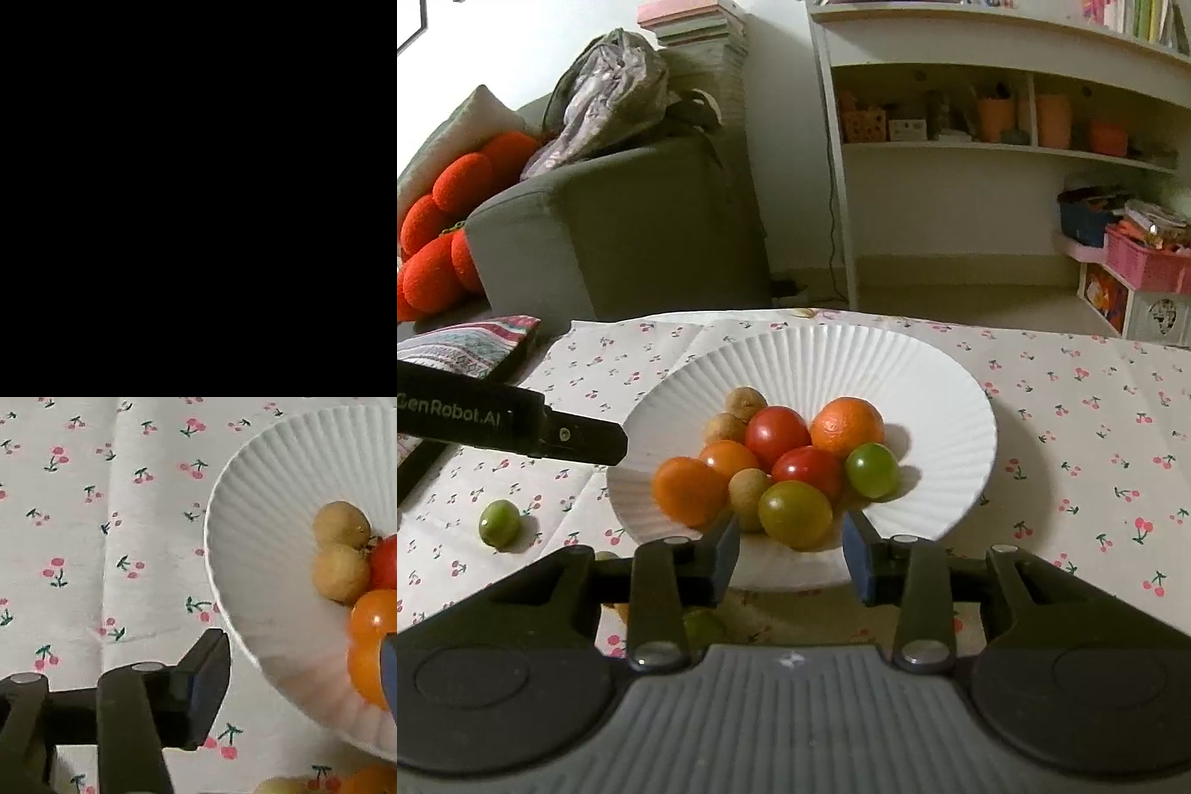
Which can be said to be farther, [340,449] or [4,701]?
[340,449]

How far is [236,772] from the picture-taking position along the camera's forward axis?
0.710 feet

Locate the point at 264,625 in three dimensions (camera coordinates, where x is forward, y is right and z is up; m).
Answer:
(0.213, 0.025, -0.012)

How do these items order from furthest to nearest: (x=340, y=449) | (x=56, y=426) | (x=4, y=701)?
1. (x=56, y=426)
2. (x=340, y=449)
3. (x=4, y=701)

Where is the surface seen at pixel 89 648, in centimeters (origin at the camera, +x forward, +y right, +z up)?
(24.3, -4.8, -2.4)

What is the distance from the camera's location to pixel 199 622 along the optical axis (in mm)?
254

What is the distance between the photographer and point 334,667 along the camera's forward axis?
215 mm

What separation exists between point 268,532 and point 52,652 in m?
0.111

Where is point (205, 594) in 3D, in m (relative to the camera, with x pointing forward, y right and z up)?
(0.263, 0.003, 0.001)

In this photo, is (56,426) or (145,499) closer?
(145,499)

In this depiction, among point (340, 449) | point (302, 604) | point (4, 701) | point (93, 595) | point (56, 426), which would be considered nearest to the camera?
point (4, 701)

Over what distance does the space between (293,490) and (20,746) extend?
0.214 metres

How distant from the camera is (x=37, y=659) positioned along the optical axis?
237 mm

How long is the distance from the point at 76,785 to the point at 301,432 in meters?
0.200

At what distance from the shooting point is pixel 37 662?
0.236 metres

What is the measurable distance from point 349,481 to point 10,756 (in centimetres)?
24.5

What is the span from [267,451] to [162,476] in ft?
0.207

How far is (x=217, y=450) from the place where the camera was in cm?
31.9

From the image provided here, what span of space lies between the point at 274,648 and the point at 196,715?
0.334 feet

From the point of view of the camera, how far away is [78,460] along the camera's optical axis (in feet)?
1.005

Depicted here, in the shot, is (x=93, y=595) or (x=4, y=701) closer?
(x=4, y=701)

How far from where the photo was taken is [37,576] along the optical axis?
0.855ft

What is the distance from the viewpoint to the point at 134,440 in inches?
12.29
